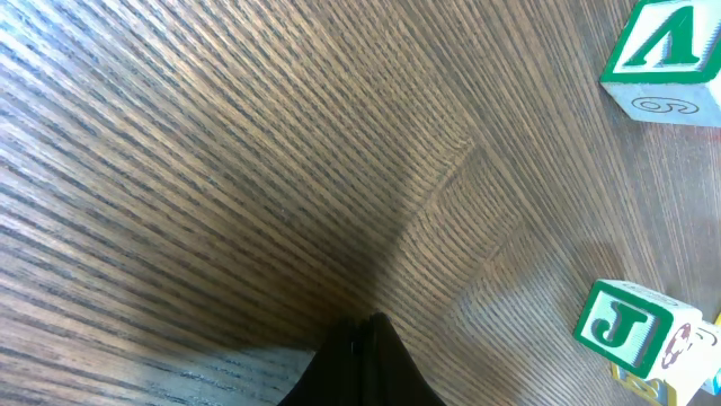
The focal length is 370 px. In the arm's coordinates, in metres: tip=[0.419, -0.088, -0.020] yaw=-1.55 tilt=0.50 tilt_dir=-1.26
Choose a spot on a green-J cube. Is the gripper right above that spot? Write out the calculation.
Green-J cube: at (637, 326)
Spot straight below the gripper: (353, 326)
Error right in the image ≈ 0.116 m
Error up in the image ≈ -0.028 m
Image right, in the arm's axes = (cos(yaw), sin(yaw)) = (cos(-1.55), sin(-1.55)) = (0.021, -1.000)
Image up, in the arm's axes = (-sin(yaw), cos(yaw)) = (1.000, 0.021)
Move = error right · image right + error up · image up = 0.116 · (0.021, -1.000) + (-0.028) · (1.000, 0.021) = (-0.026, -0.117) m
Target = tip + move = (0.419, -0.088) + (-0.026, -0.117) = (0.393, -0.205) m
Length of the move = √((-0.026)² + (-0.117)²) = 0.120 m
Lined up (within 0.02 m)? 0.120 ≥ 0.02, so no
